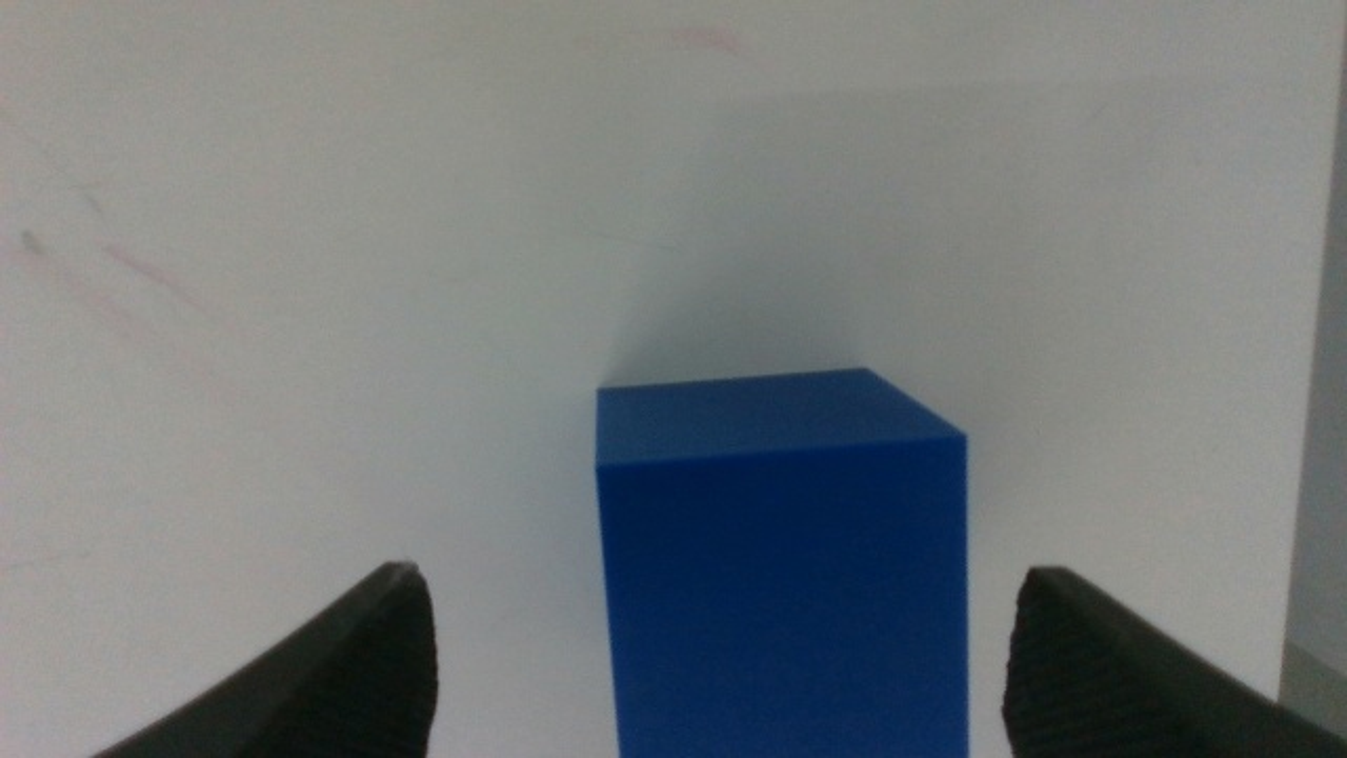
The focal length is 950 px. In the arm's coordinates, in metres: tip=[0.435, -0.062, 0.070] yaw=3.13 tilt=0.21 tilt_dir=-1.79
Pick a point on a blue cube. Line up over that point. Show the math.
Blue cube: pixel (783, 556)
Going straight down, the gripper lands at: (718, 595)
Offset right in the picture ≈ 0.009 m
Offset up in the picture ≈ 0.005 m
Picture right, in the arm's axes = (cos(yaw), sin(yaw)) = (cos(3.13), sin(3.13)) = (-1.000, 0.012)
Picture up, in the arm's axes = (-sin(yaw), cos(yaw)) = (-0.012, -1.000)
Move = offset right * picture right + offset up * picture up = 0.009 * (-1.000, 0.012) + 0.005 * (-0.012, -1.000) = (-0.009, -0.005) m
New position = tip + move = (0.435, -0.062) + (-0.009, -0.005) = (0.426, -0.067) m
Length of the move = sqrt((-0.009)^2 + (-0.005)^2) = 0.010 m
Lined up before moving (within 0.02 m)? 0.010 < 0.02, so yes
